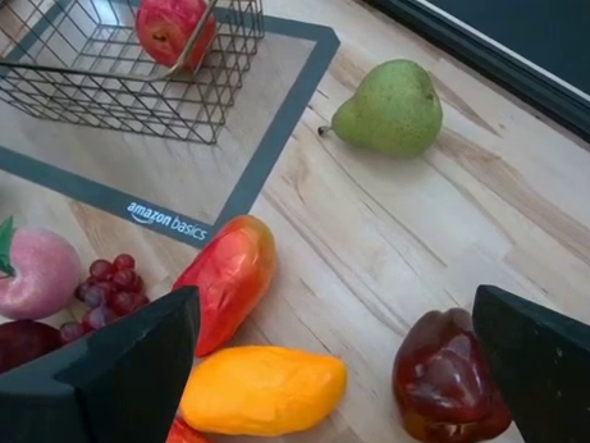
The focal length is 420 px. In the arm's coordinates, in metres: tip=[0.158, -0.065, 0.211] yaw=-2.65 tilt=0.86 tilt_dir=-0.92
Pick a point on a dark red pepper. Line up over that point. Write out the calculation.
Dark red pepper: at (456, 415)
Going straight down, the gripper lands at: (369, 402)
Gap right in the picture ≈ 0.050 m
Gap up in the picture ≈ -0.015 m
Picture right, in the arm's axes = (cos(yaw), sin(yaw)) = (cos(-2.65), sin(-2.65)) = (-0.882, -0.472)
Picture up, in the arm's axes = (-sin(yaw), cos(yaw)) = (0.472, -0.882)
Move = gap right × picture right + gap up × picture up = 0.050 × (-0.882, -0.472) + (-0.015) × (0.472, -0.882) = (-0.051, -0.010) m
Goal = tip + move = (0.158, -0.065) + (-0.051, -0.010) = (0.107, -0.075) m
Length of the move = √((-0.051)² + (-0.010)²) = 0.052 m
Lined up to begin with (within 0.02 m)? 0.052 ≥ 0.02, so no
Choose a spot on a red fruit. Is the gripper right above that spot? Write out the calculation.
Red fruit: at (165, 42)
Going straight down, the gripper lands at: (369, 402)
Gap right in the picture ≈ -0.172 m
Gap up in the picture ≈ 0.323 m
Picture right, in the arm's axes = (cos(yaw), sin(yaw)) = (cos(-2.65), sin(-2.65)) = (-0.882, -0.472)
Picture up, in the arm's axes = (-sin(yaw), cos(yaw)) = (0.472, -0.882)
Move = gap right × picture right + gap up × picture up = -0.172 × (-0.882, -0.472) + 0.323 × (0.472, -0.882) = (0.304, -0.204) m
Goal = tip + move = (0.158, -0.065) + (0.304, -0.204) = (0.462, -0.269) m
Length of the move = √(0.304² + (-0.204)²) = 0.366 m
Lined up (within 0.02 m)? 0.366 ≥ 0.02, so no
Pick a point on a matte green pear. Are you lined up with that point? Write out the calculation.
Matte green pear: at (388, 120)
Going straight down, the gripper lands at: (369, 402)
Gap right in the picture ≈ 0.033 m
Gap up in the picture ≈ 0.206 m
Picture right, in the arm's axes = (cos(yaw), sin(yaw)) = (cos(-2.65), sin(-2.65)) = (-0.882, -0.472)
Picture up, in the arm's axes = (-sin(yaw), cos(yaw)) = (0.472, -0.882)
Move = gap right × picture right + gap up × picture up = 0.033 × (-0.882, -0.472) + 0.206 × (0.472, -0.882) = (0.068, -0.197) m
Goal = tip + move = (0.158, -0.065) + (0.068, -0.197) = (0.226, -0.262) m
Length of the move = √(0.068² + (-0.197)²) = 0.208 m
Lined up (within 0.02 m)? 0.208 ≥ 0.02, so no
